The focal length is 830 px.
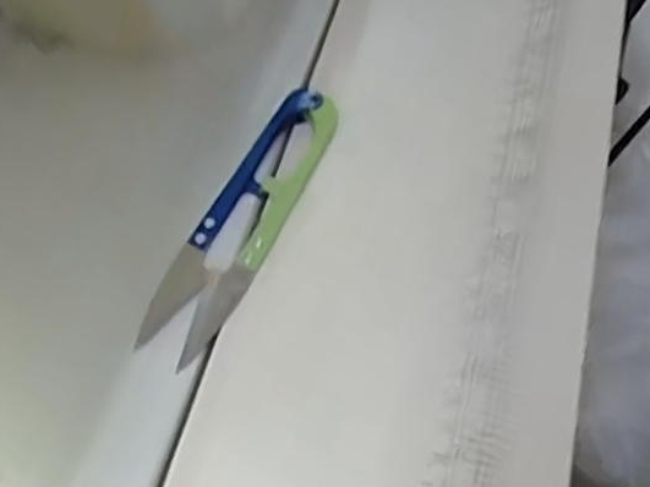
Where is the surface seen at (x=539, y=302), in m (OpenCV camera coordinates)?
(0.074, 0.021, 0.290)

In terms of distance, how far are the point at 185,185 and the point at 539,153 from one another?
139 millimetres

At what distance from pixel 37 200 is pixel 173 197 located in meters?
0.052

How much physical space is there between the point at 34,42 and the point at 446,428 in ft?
0.751

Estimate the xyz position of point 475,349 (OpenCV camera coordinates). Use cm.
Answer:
(5.1, 3.6, 28.1)

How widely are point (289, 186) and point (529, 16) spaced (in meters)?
0.135

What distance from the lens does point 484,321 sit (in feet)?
0.943

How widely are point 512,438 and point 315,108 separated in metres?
0.145

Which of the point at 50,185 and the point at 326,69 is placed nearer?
the point at 50,185

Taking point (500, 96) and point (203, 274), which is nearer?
point (203, 274)

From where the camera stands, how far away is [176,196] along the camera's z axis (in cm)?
33.2

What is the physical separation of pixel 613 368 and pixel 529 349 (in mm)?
227

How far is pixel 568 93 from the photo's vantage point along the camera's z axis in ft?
1.138

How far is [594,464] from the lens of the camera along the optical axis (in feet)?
1.663

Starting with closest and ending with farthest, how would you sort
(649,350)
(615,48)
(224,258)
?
(224,258) → (615,48) → (649,350)

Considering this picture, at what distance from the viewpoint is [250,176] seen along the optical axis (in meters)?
0.314

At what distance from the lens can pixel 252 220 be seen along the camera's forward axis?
306 millimetres

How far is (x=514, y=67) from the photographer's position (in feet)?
1.139

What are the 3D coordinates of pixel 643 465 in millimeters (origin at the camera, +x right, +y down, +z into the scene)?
(187, 130, 492)

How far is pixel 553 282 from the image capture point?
29.0 centimetres

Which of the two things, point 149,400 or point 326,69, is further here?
point 326,69

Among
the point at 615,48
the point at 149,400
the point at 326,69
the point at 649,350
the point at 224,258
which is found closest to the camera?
the point at 149,400

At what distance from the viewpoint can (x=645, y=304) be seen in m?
0.481
